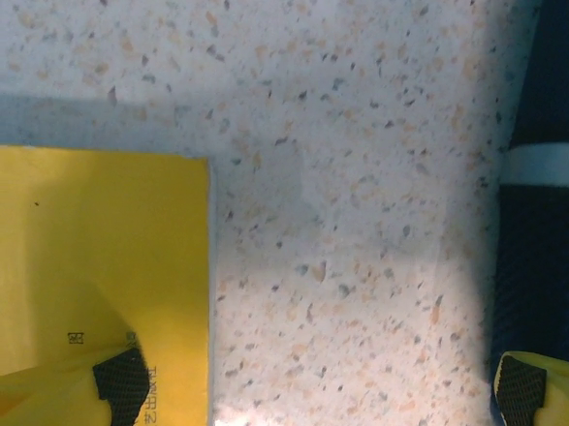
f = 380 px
Suppose the arm on whichever side of the frame is closer handles the backpack located at (567, 260). Is that the left-side arm?
no
In the camera view, is neither 'the gripper is left of the yellow book located at (97, 271)' nor 'the yellow book located at (97, 271) is right of the gripper' false?
no
If the yellow book located at (97, 271) were nudged away from the picture's centre line, which way would it travel, left or right?
left
If the image were flipped top to bottom before planning, on which side, left or right, would the backpack located at (567, 260) appear?
right
